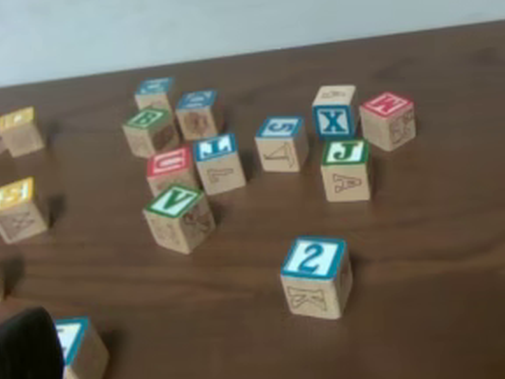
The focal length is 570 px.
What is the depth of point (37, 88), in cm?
64.3
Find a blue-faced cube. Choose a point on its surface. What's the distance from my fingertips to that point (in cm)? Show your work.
Where the fingertips would meet: pixel (329, 346), depth: about 9.5 cm
Blue-faced cube: pixel (279, 139), depth: about 41.1 cm
Ahead = object depth - fingertip depth = 41.1 - 9.5 = 31.6 cm
Right of the fingertips: about -3.7 cm
Down from the fingertips: about -3.3 cm
Straight-line distance = sqrt(ahead^2 + right^2 + down^2) = sqrt(31.6^2 + (-3.7)^2 + (-3.3)^2) = 32.0 cm
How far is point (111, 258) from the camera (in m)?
0.38
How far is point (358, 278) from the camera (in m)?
0.33
